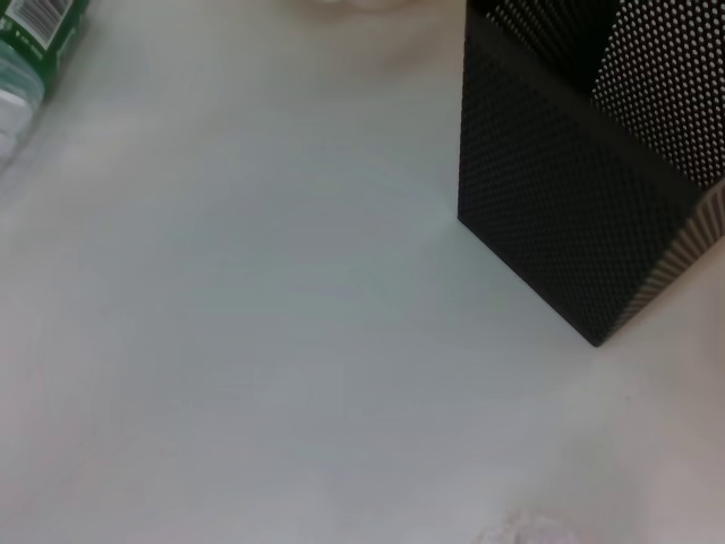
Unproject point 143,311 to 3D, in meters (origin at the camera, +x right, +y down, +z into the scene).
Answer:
(-0.086, 0.014, 0.262)

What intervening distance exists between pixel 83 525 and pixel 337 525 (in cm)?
8.6

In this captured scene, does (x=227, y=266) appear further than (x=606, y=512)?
Yes

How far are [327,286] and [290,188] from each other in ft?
0.15

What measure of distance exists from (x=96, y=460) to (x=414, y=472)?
4.35 inches

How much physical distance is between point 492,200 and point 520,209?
14 mm

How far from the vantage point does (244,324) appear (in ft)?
0.84

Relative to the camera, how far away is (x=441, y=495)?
0.739 feet

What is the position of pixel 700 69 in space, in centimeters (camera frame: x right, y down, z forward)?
(10.1, -6.2, 21.1)

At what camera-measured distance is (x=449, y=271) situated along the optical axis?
25.6cm

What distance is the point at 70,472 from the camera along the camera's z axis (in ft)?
0.79

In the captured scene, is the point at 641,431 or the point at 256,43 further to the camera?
the point at 256,43

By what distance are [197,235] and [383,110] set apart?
92 mm

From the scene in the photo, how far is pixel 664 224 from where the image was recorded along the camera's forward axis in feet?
0.52

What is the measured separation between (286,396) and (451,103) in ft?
0.45

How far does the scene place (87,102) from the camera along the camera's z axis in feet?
1.00

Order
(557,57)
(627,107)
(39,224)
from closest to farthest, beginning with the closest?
(557,57) → (627,107) → (39,224)

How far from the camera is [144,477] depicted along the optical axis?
23.7 cm

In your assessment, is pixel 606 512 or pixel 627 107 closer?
pixel 606 512

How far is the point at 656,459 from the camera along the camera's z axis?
0.733 feet

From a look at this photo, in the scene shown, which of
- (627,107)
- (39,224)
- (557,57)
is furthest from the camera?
(39,224)

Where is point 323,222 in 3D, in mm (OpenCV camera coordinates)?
(-18, -20, 270)

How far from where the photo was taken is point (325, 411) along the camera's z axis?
9.45 inches
